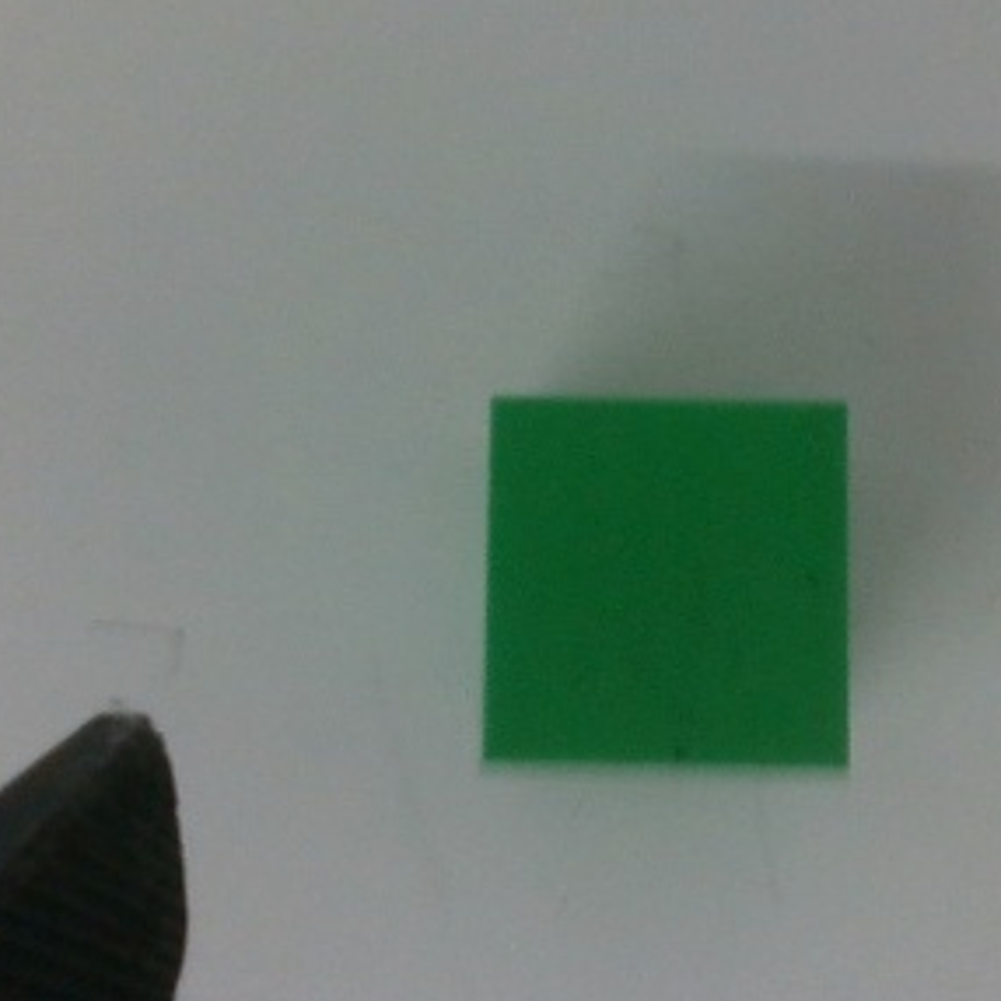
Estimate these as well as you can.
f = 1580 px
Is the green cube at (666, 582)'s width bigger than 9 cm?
Nope.
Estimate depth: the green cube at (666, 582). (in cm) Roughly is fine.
22 cm.
